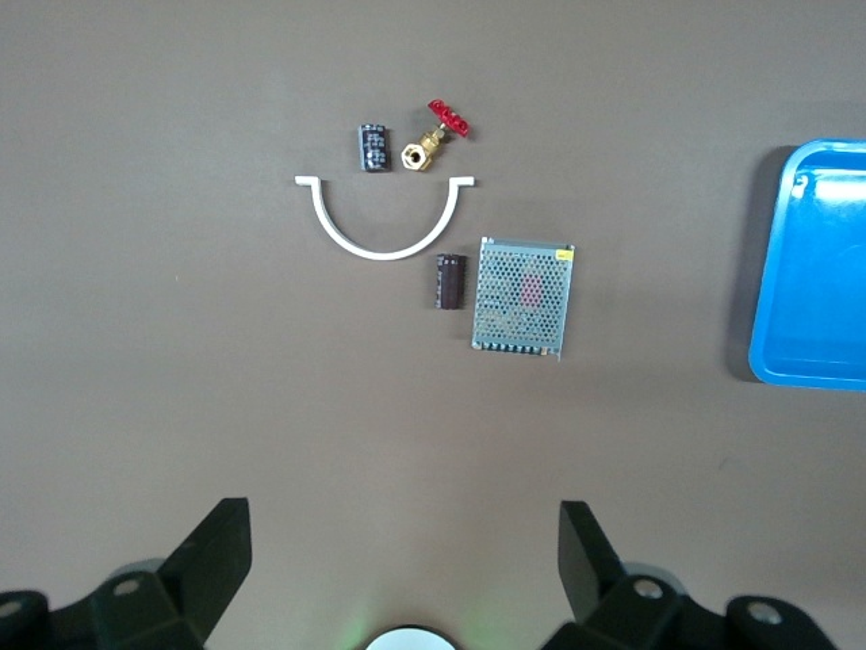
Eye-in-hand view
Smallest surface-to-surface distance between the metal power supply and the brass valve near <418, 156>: 9.8 cm
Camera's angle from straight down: 12°
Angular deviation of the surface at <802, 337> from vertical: 90°
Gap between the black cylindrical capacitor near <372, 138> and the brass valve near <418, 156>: 2.0 cm
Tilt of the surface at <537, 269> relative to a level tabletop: 8°
